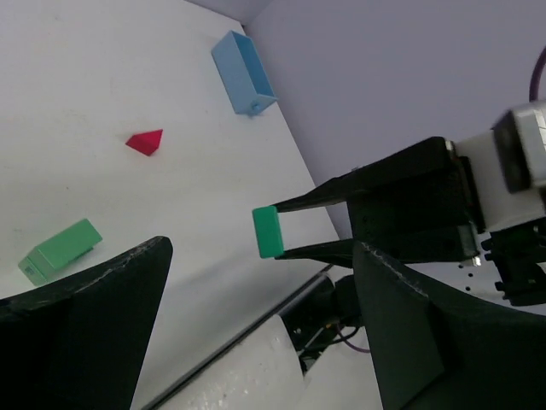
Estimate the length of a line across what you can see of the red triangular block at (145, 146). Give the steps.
Actual size ≈ 3.6 cm
Edge pixels: (143, 132), (147, 155)
Apparent size = √((147 - 143)² + (155 - 132)²) = 23 px
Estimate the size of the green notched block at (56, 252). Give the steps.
Actual size ≈ 8.2 cm
Edge pixels: (26, 275), (92, 226)
Apparent size = √((92 - 26)² + (275 - 226)²) = 82 px
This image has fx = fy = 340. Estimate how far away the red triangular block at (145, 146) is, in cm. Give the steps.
Distance = focal length × actual size / apparent size = 340 × 3.6 / 23 = 53.2 cm
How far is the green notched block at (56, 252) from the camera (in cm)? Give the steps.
Distance = focal length × actual size / apparent size = 340 × 8.2 / 82 = 34.0 cm
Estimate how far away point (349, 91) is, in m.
0.838
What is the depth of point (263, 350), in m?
0.553
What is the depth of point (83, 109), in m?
0.474
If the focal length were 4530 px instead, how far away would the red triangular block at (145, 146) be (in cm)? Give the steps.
Distance = focal length × actual size / apparent size = 4530 × 3.6 / 23 = 709.0 cm
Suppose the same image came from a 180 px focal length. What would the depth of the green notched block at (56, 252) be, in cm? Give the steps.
Distance = focal length × actual size / apparent size = 180 × 8.2 / 82 = 18.0 cm
